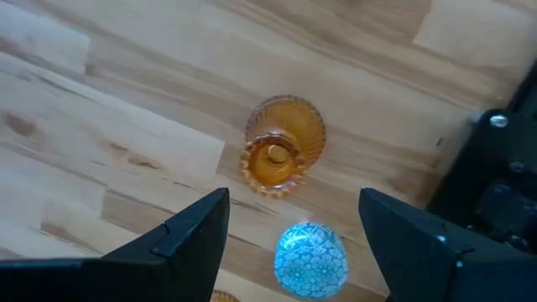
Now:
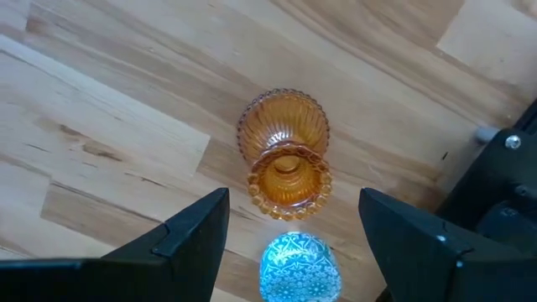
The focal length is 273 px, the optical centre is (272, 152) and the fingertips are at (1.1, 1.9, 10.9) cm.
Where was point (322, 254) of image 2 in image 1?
[327, 239]
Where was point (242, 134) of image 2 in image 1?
[249, 137]
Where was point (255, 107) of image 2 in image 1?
[257, 113]
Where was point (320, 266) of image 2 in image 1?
[325, 249]
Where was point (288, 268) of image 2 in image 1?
[296, 252]
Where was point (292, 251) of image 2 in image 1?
[299, 236]
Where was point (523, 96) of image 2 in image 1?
[511, 77]
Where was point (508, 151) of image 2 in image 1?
[496, 130]
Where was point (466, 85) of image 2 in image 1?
[450, 75]
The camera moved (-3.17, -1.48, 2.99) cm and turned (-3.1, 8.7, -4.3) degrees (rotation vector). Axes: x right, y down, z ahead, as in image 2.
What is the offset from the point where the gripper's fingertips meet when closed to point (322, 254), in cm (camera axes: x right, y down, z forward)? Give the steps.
Match in image 1: (327, 239)
Lens distortion: small
With the camera's turn undone = (327, 239) rotated by (3.1, -8.7, 4.3) degrees = (278, 224)
Shift in x = 278 - 322 = -44 px
Pixels from centre = 278 - 272 = 6 px
Depth = (focal length × move right - pixels from centre × move ahead) / shift = (273 × (-3.17) - 6 × 2.99) / (-44) = (-865.41 - 17.94) / (-44) = -883.35 / (-44) = 20.1 cm
Right of the camera = (x - centre x) × depth / focal length = (322 - 272) × 20.1 / 273 = 3.7 cm
Down from the camera = (y - centre y) × depth / focal length = (254 - 152) × 20.1 / 273 = 7.5 cm
Offset = (right, down, depth) - fingertips = (3.7, 7.5, 20.1) - (1.1, 1.9, 10.9) = (2.6, 5.6, 9.2) cm
Would the fingertips close on that exact spot? no
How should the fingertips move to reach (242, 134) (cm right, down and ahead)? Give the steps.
Match in image 1: (249, 137)
Lens distortion: small
With the camera's turn undone = (249, 137) rotated by (3.1, -8.7, 4.3) degrees = (208, 118)
Shift in x = 208 - 242 = -34 px
Pixels from centre = 208 - 272 = -64 px
Depth = (focal length × move right - pixels from centre × move ahead) / shift = (273 × (-3.17) - (-64) × 2.99) / (-34) = (-865.41 - (-191.36)) / (-34) = -674.05 / (-34) = 19.8 cm
Right of the camera = (x - centre x) × depth / focal length = (242 - 272) × 19.8 / 273 = -2.2 cm
Down from the camera = (y - centre y) × depth / focal length = (134 - 152) × 19.8 / 273 = -1.3 cm
Offset = (right, down, depth) - fingertips = (-2.2, -1.3, 19.8) - (1.1, 1.9, 10.9) = (-3.3, -3.2, 8.9) cm
Would the fingertips close on that exact spot? no
